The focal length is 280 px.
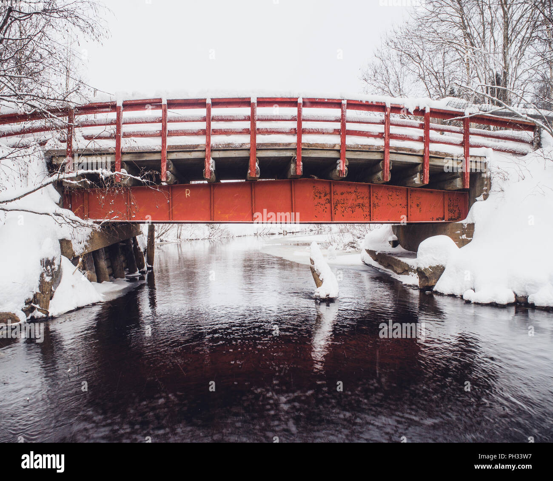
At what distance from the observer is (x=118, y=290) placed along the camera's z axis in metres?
12.7

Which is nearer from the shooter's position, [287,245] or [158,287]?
[158,287]

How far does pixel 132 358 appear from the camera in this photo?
237 inches

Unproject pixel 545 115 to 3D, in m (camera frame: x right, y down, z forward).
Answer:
(10.68, -4.96, 11.20)

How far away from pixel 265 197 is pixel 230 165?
5.61 feet

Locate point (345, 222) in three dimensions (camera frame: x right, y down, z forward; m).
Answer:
(2.51, -0.64, 10.25)

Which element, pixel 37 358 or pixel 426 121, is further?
pixel 426 121

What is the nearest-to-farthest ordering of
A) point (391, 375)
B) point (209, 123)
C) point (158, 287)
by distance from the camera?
point (391, 375), point (209, 123), point (158, 287)

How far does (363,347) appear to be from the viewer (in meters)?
6.45

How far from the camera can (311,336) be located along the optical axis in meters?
7.11

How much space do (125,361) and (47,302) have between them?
4.57 m

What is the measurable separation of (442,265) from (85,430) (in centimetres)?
1168

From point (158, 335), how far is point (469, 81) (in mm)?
21423

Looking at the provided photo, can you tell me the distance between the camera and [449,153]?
31.9 ft

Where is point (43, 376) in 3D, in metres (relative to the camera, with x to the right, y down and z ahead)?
(-4.40, 2.56, 5.34)

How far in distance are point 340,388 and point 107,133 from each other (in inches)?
370

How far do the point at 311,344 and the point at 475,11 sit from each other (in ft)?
72.1

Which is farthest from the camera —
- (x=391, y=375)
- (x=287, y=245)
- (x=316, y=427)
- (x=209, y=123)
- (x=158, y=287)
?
(x=287, y=245)

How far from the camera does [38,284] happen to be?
8.16m

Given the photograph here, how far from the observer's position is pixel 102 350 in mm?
6398

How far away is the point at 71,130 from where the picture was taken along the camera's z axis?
7750 millimetres

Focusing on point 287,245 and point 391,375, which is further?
point 287,245

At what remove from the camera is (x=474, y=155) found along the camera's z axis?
33.8 feet
